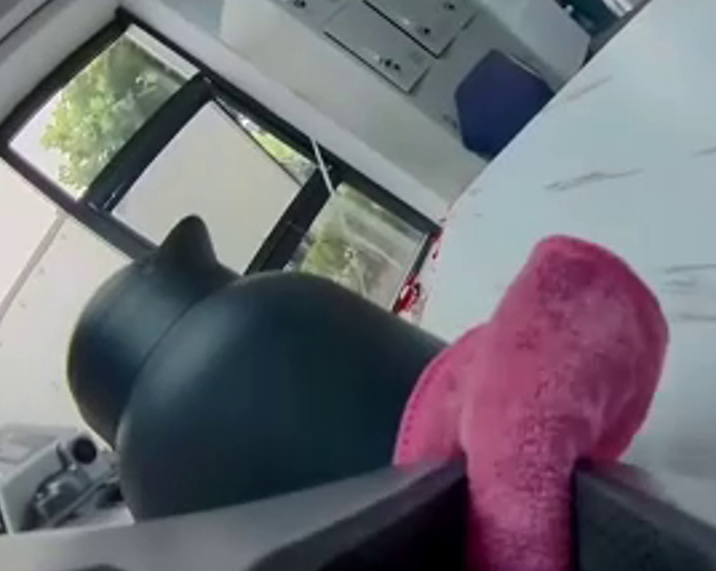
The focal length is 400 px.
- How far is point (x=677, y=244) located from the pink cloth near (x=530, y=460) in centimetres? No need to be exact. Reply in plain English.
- roughly 20 cm
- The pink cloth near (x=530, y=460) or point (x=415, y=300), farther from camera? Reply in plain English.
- I'd go with point (x=415, y=300).
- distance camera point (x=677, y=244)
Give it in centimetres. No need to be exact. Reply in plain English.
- 18 cm from the camera.
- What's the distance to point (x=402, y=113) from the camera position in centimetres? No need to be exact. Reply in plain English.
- Close to 161 cm.
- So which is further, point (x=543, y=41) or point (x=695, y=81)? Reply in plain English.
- The more distant is point (x=543, y=41).
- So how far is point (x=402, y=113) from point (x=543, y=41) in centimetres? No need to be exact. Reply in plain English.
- Close to 104 cm.
